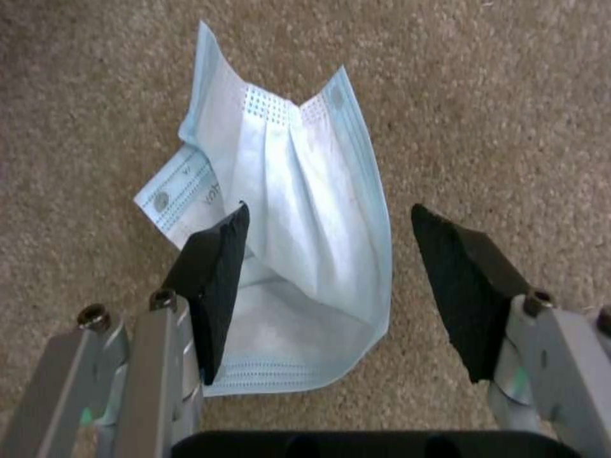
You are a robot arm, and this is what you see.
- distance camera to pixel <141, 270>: 18.1 cm
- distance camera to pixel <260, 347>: 16.4 cm
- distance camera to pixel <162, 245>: 18.1 cm
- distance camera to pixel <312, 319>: 16.8 cm
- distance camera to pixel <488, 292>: 8.6 cm
